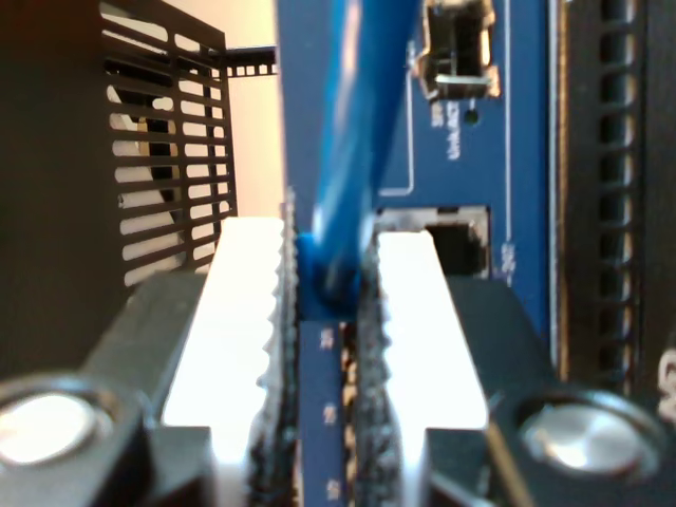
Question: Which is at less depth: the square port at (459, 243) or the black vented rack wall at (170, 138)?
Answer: square port

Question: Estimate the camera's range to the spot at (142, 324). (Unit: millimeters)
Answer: 82

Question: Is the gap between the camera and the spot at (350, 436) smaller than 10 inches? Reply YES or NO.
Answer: YES

